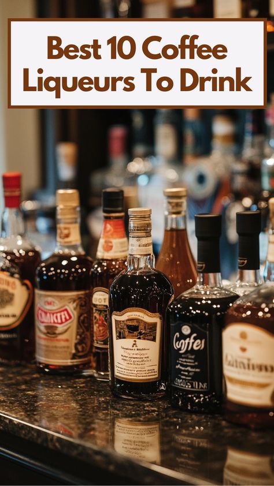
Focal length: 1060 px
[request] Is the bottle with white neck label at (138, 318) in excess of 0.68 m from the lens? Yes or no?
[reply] yes
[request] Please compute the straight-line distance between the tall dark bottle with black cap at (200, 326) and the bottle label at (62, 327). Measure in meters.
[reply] 0.27
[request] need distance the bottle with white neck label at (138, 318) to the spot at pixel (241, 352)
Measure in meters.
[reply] 0.18
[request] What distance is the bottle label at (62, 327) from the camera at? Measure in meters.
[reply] 1.66
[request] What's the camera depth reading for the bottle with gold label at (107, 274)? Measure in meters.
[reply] 1.62
